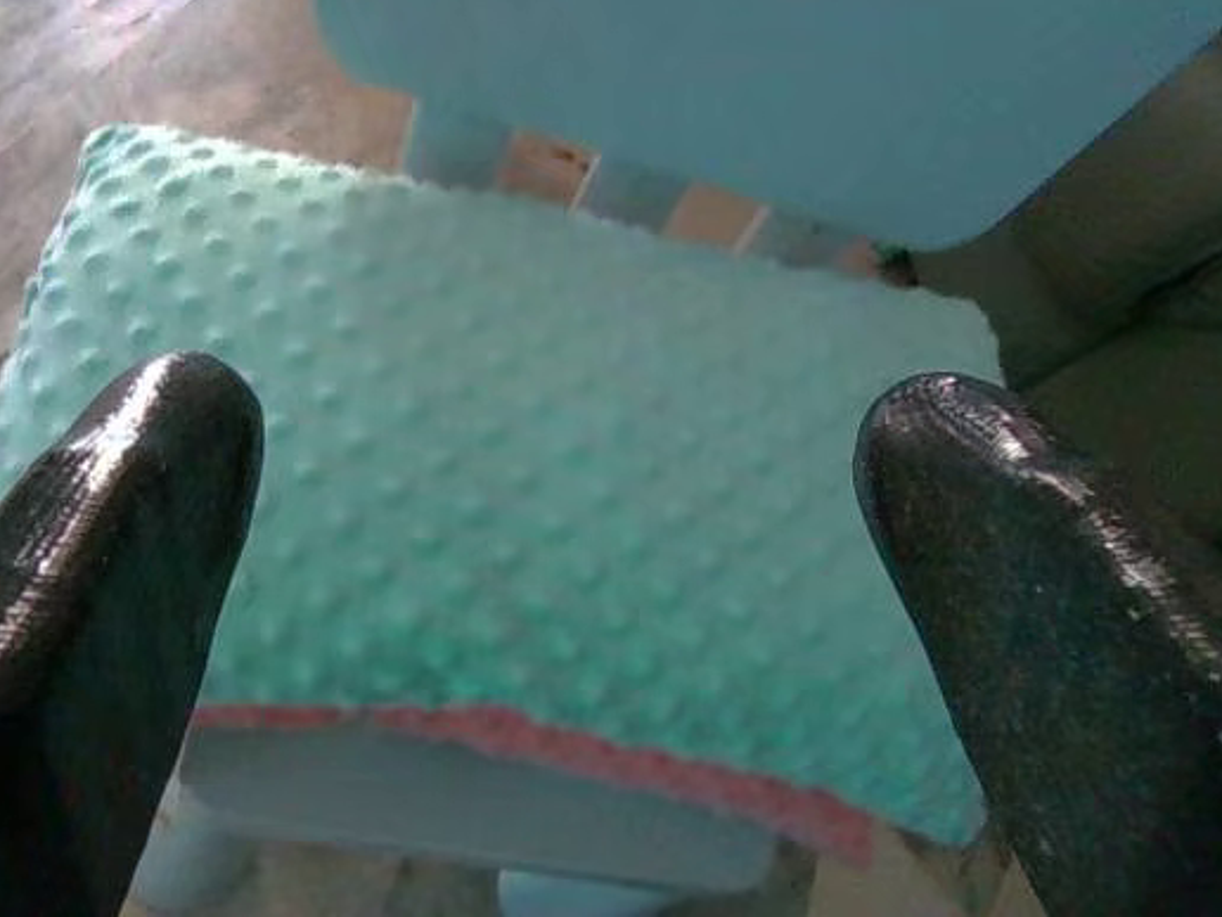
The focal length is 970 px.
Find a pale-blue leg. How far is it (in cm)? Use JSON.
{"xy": [453, 148], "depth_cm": 45.2}
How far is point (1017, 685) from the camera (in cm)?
7.6
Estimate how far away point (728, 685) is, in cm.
33.5
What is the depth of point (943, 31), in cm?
38.8
